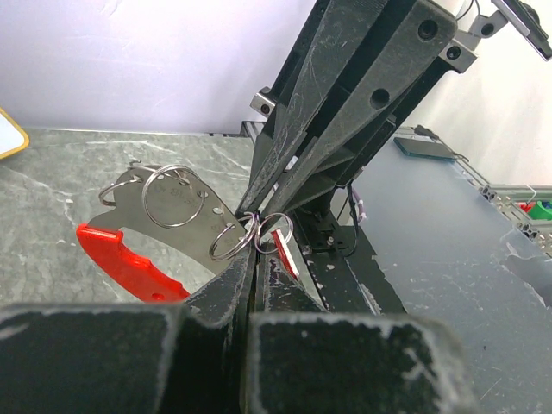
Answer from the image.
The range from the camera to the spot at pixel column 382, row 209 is 0.636 metres.
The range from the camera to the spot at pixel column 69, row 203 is 0.476 metres.
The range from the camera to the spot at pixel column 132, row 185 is 0.142 metres.
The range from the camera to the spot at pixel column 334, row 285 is 0.471 metres.
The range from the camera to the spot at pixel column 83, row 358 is 0.032 metres.
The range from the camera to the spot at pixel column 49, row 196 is 0.478 metres.
